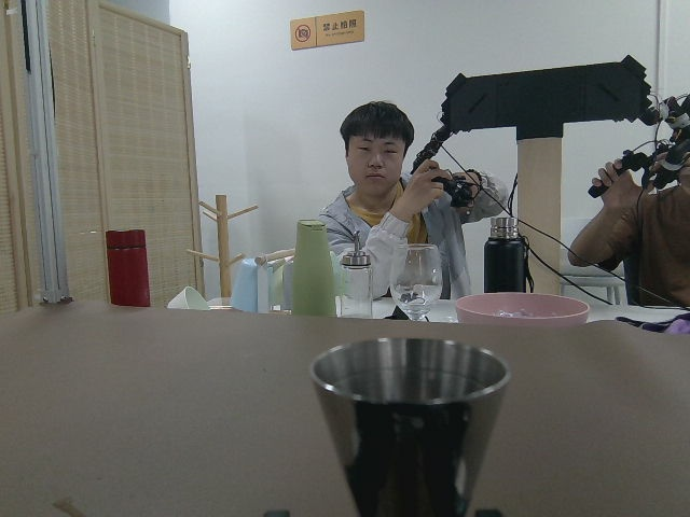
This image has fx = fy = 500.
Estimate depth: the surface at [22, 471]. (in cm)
30.2 cm
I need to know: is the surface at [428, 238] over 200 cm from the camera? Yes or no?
No
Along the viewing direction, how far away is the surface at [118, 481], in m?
0.288 m
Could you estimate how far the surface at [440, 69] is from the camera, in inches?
95.9 in
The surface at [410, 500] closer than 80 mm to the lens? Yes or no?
No
